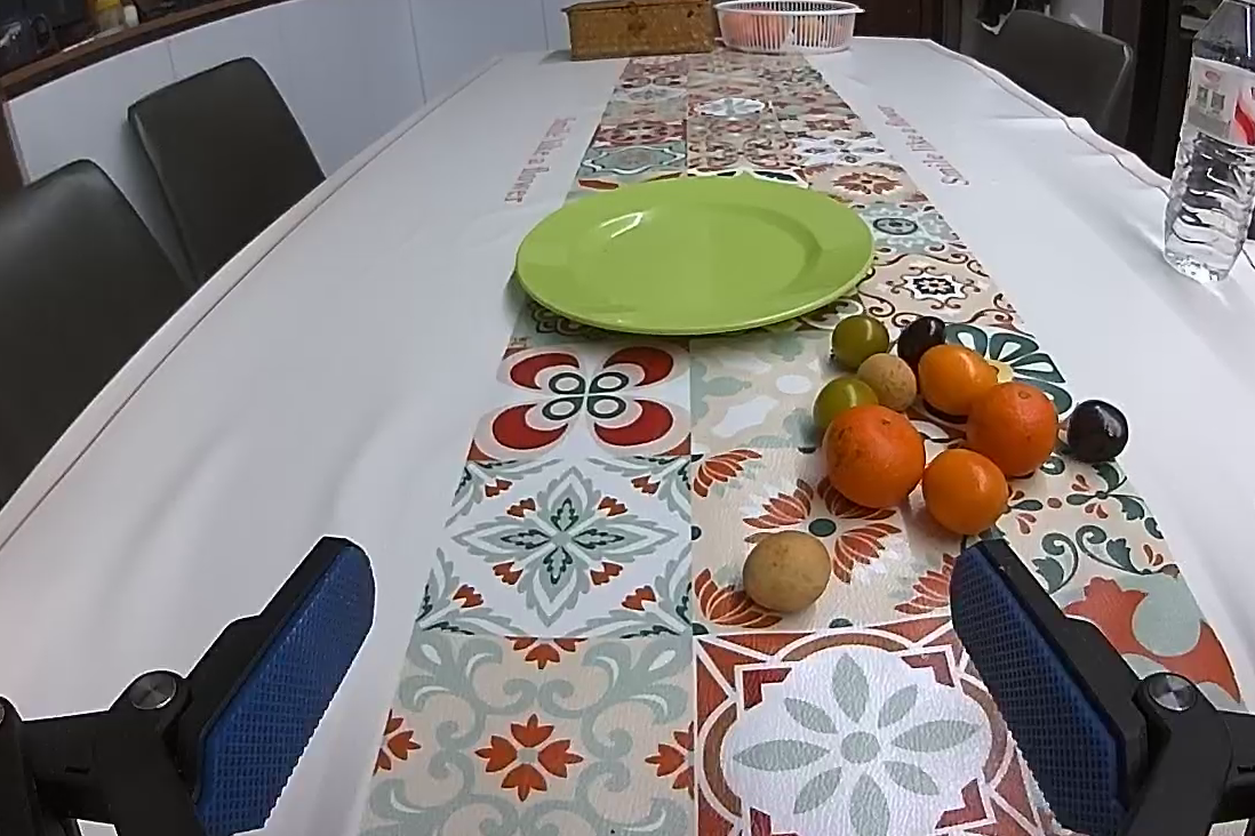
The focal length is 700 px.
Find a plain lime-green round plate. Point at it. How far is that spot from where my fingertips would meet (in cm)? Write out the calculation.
Where the fingertips would meet: pixel (660, 526), depth ~ 13.1 cm
Plain lime-green round plate: pixel (672, 256), depth ~ 44.1 cm
Ahead = object depth - fingertip depth = 44.1 - 13.1 = 31.0 cm
Right of the fingertips ~ 0.7 cm
Down from the fingertips ~ -9.0 cm
Total distance = sqrt(ahead**2 + right**2 + down**2) = sqrt(31.0**2 + 0.7**2 + (-9.0)**2) = 32.3 cm
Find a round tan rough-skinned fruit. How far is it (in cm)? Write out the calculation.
Pixel: (786, 565)
Edges: (744, 573), (829, 573)
Span in the image = 829 - 744 = 85 px
True span ~ 2.7 cm
Depth = focal length * true span / span in the image = 700 * 2.7 / 85 = 22.2 cm
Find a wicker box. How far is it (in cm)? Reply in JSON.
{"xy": [654, 24], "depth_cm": 111.7}
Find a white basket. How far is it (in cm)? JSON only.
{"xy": [768, 24], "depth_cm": 106.7}
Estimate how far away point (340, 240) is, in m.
0.535
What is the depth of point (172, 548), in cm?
25.1
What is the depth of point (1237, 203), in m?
0.350
